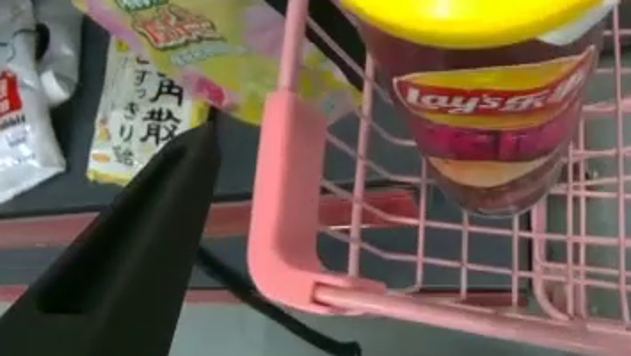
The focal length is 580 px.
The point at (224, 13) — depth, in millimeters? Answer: It's roughly 352 mm from the lens.
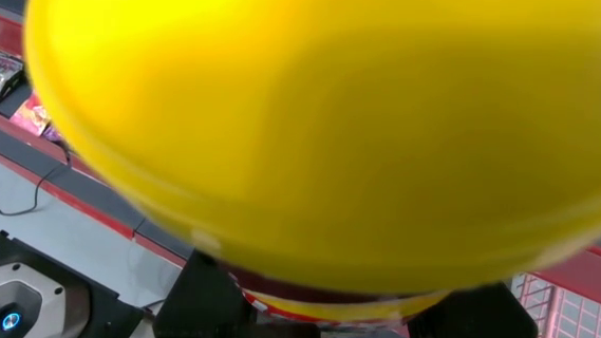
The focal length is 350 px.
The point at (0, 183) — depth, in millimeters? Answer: It's roughly 1337 mm from the lens.
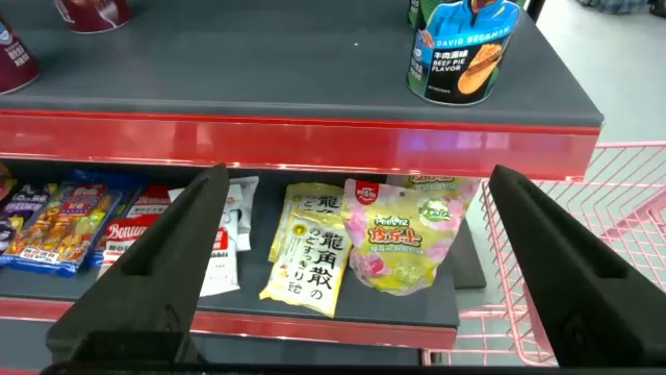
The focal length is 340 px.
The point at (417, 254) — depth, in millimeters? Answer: It's roughly 522 mm from the lens.
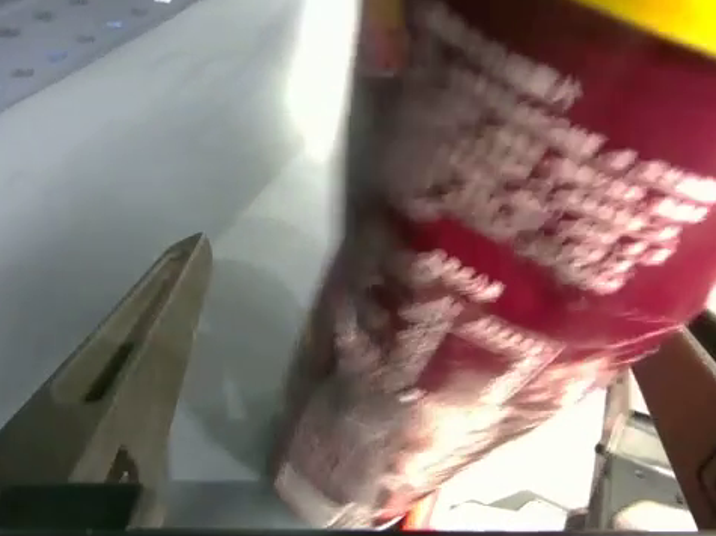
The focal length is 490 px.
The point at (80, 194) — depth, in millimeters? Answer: It's roughly 263 mm from the lens.
